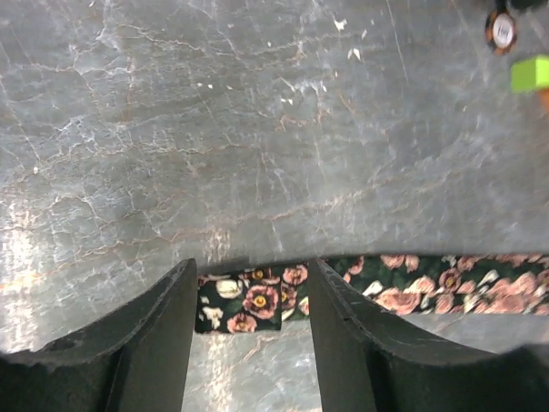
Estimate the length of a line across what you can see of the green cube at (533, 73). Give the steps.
Actual span ≈ 2.8 cm
Edges: (533, 57), (533, 90)
Apparent span = 90 - 57 = 33 px
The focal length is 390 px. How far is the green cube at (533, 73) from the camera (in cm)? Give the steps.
Depth = focal length × actual span / apparent span = 390 × 2.8 / 33 = 33.1 cm
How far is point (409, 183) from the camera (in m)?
0.330
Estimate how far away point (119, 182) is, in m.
0.247
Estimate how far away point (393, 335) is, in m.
0.079
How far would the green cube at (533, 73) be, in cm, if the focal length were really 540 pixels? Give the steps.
Depth = focal length × actual span / apparent span = 540 × 2.8 / 33 = 45.8 cm
